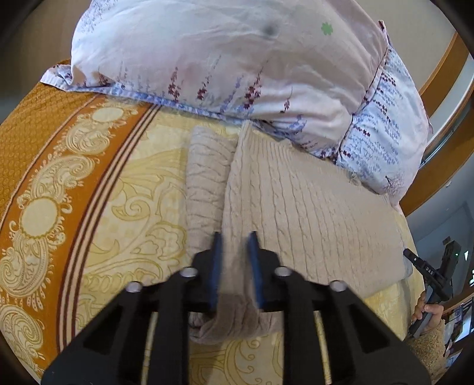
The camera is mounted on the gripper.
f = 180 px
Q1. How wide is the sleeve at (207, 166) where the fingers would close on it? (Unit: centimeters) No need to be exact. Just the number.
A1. 3

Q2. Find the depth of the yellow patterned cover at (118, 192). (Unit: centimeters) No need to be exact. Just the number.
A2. 13

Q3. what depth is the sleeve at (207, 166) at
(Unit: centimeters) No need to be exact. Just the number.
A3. 16

